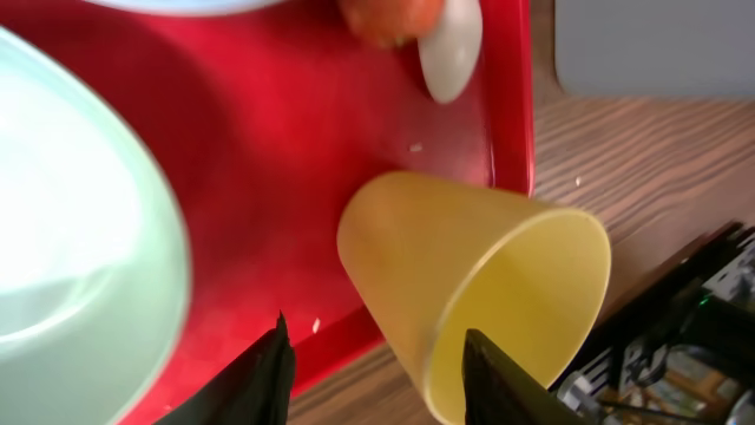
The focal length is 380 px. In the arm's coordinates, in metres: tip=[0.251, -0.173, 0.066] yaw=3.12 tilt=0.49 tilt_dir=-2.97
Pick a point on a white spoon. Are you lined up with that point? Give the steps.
White spoon: pixel (450, 53)
Spot straight below the gripper: (288, 235)
Error right in the image ≈ 0.069 m
Error up in the image ≈ 0.072 m
Image right, in the arm's axes = (cos(yaw), sin(yaw)) = (cos(3.12), sin(3.12)) = (-1.000, 0.022)
Image up, in the arm's axes = (-sin(yaw), cos(yaw)) = (-0.022, -1.000)
Move = error right * image right + error up * image up = 0.069 * (-1.000, 0.022) + 0.072 * (-0.022, -1.000) = (-0.071, -0.070) m
Target = tip + move = (0.251, -0.173) + (-0.071, -0.070) = (0.180, -0.243) m
Distance to move = sqrt((-0.071)^2 + (-0.070)^2) = 0.100 m
Lined up (within 0.02 m)? 0.100 >= 0.02, so no
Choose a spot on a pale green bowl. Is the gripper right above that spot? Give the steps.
Pale green bowl: pixel (71, 236)
Spot straight below the gripper: (288, 235)
Error right in the image ≈ -0.070 m
Error up in the image ≈ 0.014 m
Image right, in the arm's axes = (cos(yaw), sin(yaw)) = (cos(3.12), sin(3.12)) = (-1.000, 0.022)
Image up, in the arm's axes = (-sin(yaw), cos(yaw)) = (-0.022, -1.000)
Move = error right * image right + error up * image up = -0.070 * (-1.000, 0.022) + 0.014 * (-0.022, -1.000) = (0.070, -0.016) m
Target = tip + move = (0.251, -0.173) + (0.070, -0.016) = (0.321, -0.189) m
Distance to move = sqrt(0.070^2 + (-0.016)^2) = 0.072 m
Lined up (within 0.02 m)? 0.072 >= 0.02, so no
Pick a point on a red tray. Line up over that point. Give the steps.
Red tray: pixel (295, 177)
Spot straight below the gripper: (288, 235)
Error right in the image ≈ 0.004 m
Error up in the image ≈ 0.024 m
Image right, in the arm's axes = (cos(yaw), sin(yaw)) = (cos(3.12), sin(3.12)) = (-1.000, 0.022)
Image up, in the arm's axes = (-sin(yaw), cos(yaw)) = (-0.022, -1.000)
Move = error right * image right + error up * image up = 0.004 * (-1.000, 0.022) + 0.024 * (-0.022, -1.000) = (-0.005, -0.024) m
Target = tip + move = (0.251, -0.173) + (-0.005, -0.024) = (0.246, -0.197) m
Distance to move = sqrt((-0.005)^2 + (-0.024)^2) = 0.025 m
Lined up before the move (within 0.02 m)? 0.025 >= 0.02, so no
